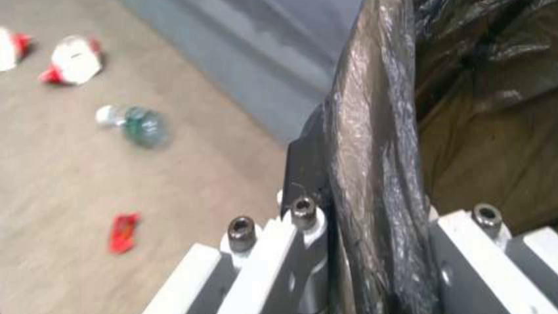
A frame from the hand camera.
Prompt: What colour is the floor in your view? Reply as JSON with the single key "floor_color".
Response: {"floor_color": "beige"}

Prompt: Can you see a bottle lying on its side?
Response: Yes, a bottle is lying on its side.

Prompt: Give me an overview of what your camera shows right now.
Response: Dark, shiny plastic film hangs down in front of me, near white and black mechanical parts with bolts. To the left, a greenish clear bottle, a small red item and two crumpled red-and-white items are scattered on a beige floor, with a grey surface behind them.

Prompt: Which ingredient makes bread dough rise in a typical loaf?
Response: Yeast

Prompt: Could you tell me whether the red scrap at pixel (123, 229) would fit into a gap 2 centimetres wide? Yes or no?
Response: no

